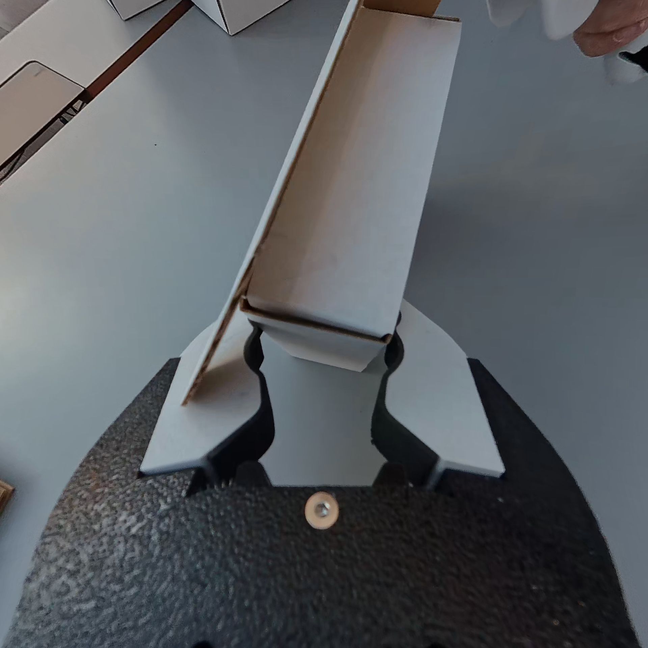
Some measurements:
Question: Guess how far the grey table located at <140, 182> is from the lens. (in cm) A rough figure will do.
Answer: The grey table located at <140, 182> lies at roughly 25 centimeters from the camera.

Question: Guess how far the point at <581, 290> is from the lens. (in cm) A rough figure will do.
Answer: The point at <581, 290> lies at roughly 19 centimeters from the camera.

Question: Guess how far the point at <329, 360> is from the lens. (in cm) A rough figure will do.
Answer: The point at <329, 360> lies at roughly 16 centimeters from the camera.

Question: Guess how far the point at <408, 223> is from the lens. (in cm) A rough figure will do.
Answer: The point at <408, 223> lies at roughly 9 centimeters from the camera.

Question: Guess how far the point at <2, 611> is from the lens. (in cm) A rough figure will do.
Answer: The point at <2, 611> lies at roughly 17 centimeters from the camera.

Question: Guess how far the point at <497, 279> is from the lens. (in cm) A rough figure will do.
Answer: The point at <497, 279> lies at roughly 20 centimeters from the camera.

